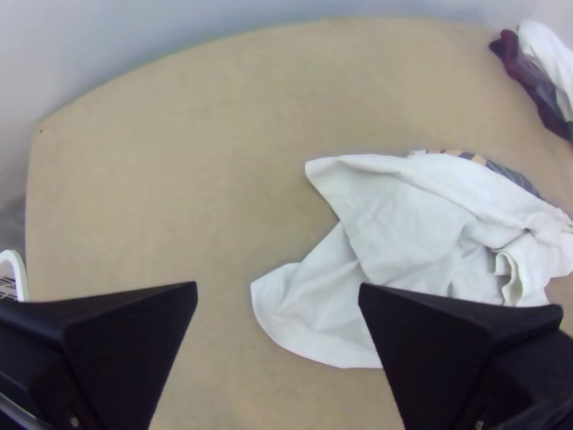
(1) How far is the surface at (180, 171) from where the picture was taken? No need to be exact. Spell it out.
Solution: Twelve inches.
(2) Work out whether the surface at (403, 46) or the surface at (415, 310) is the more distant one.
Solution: The surface at (403, 46).
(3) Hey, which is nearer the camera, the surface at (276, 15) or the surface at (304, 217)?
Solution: The surface at (304, 217).
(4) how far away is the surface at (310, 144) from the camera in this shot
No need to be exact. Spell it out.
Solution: Twelve inches.
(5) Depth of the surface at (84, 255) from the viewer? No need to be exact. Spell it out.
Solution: Eleven inches.
